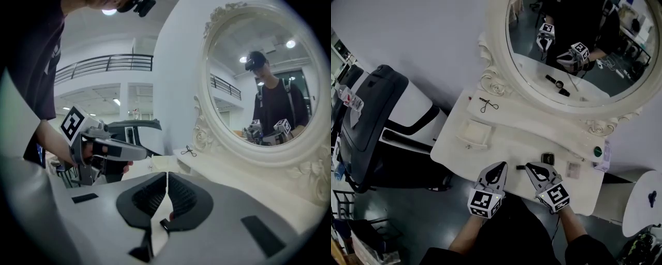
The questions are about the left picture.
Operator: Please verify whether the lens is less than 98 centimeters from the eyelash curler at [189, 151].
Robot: yep
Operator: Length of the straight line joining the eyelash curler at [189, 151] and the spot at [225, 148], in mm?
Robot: 201 millimeters
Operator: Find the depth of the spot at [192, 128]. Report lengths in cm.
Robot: 53.4 centimeters
